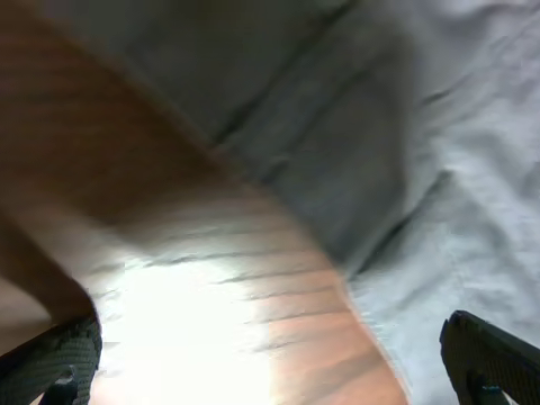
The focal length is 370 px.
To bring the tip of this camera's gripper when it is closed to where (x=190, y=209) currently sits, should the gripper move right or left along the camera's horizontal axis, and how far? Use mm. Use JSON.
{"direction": "left", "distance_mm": 20}

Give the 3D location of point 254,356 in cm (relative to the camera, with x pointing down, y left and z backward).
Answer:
(5.1, 0.5, -12.0)

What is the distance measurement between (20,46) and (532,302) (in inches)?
8.54

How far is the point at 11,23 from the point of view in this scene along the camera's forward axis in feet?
0.236

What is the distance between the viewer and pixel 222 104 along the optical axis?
9.1cm

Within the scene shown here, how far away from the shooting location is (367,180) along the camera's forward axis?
115 millimetres

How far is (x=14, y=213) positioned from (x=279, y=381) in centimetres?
9.8

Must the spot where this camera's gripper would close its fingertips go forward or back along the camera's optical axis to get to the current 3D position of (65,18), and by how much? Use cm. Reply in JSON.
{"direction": "back", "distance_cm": 2.0}

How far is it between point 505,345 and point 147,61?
9.7 cm

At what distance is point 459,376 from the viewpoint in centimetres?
8.8

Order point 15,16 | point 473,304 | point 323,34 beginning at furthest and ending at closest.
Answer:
point 473,304 → point 323,34 → point 15,16

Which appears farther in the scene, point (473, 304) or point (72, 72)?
point (473, 304)

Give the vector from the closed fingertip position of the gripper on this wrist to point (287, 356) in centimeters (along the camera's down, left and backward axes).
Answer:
(1.9, -0.7, -3.0)

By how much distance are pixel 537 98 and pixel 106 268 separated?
154 millimetres

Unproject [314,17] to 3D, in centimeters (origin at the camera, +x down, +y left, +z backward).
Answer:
(-4.7, -1.1, -9.3)

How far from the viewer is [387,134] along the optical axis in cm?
11.2

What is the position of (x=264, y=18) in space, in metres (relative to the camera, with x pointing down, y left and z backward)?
(-0.045, 0.001, -0.089)

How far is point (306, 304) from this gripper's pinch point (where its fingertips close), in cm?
2.9

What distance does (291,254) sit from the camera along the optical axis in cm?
11.3

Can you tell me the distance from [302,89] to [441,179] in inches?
2.46

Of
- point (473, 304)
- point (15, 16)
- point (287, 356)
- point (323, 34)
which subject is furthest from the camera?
point (473, 304)

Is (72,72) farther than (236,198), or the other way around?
(236,198)

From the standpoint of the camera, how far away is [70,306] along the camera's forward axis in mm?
93

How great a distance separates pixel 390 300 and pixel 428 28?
92 mm

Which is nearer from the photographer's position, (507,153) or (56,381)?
(56,381)

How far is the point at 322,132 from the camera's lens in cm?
10.4

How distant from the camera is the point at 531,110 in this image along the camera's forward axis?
132mm
